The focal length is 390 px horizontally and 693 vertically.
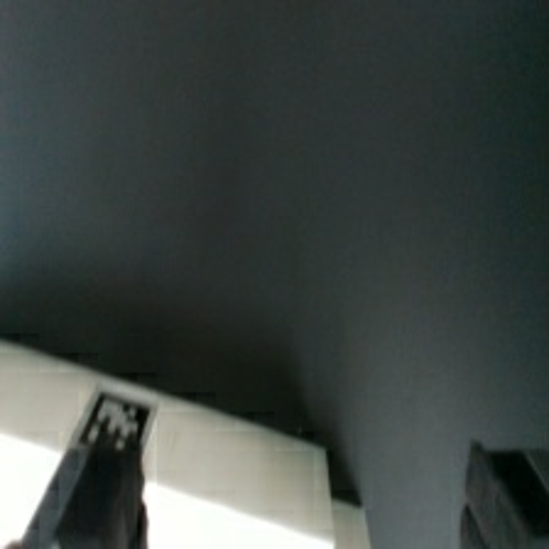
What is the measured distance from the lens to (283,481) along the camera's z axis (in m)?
0.147

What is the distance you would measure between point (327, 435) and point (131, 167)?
9.9cm

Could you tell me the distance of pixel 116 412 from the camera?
148 millimetres

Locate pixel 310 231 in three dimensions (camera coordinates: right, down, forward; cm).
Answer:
(1.2, -0.8, 14.7)

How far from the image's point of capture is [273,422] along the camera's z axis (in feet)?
0.534

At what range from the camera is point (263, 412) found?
162 mm

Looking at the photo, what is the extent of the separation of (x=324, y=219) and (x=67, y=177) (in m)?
0.096

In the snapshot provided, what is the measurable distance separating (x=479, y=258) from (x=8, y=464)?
196 millimetres

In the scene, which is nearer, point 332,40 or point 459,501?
point 332,40

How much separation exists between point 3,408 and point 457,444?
175mm

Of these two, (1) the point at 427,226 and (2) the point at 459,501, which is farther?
(2) the point at 459,501

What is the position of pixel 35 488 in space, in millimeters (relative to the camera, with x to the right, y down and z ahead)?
(-104, 52, 165)

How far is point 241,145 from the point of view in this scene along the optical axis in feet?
0.462

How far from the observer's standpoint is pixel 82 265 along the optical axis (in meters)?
0.149

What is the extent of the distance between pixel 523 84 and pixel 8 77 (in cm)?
18.1

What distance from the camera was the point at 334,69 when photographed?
0.136m

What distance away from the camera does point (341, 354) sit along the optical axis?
157mm

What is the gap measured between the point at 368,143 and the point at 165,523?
0.122m

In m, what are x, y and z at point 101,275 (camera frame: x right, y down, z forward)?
(-0.068, 0.001, 0.150)

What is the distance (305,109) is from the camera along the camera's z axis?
138mm
